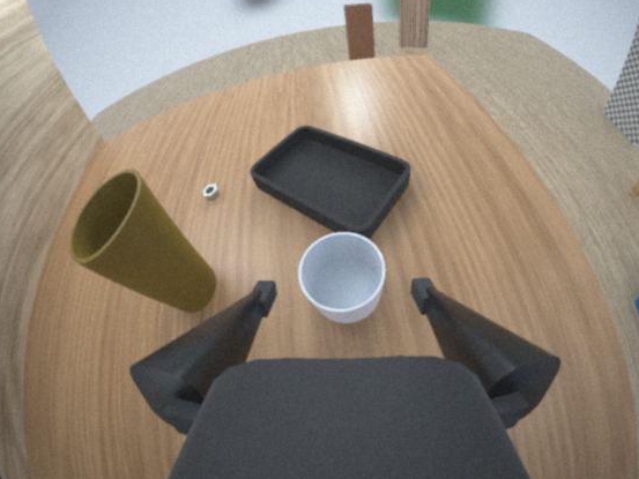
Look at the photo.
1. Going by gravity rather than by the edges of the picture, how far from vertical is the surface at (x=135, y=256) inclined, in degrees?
approximately 5 deg
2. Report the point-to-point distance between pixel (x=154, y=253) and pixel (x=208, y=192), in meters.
approximately 0.147 m
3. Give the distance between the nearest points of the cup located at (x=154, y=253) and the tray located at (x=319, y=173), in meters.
approximately 0.086 m
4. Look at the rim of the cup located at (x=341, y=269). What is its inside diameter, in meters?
approximately 0.050 m
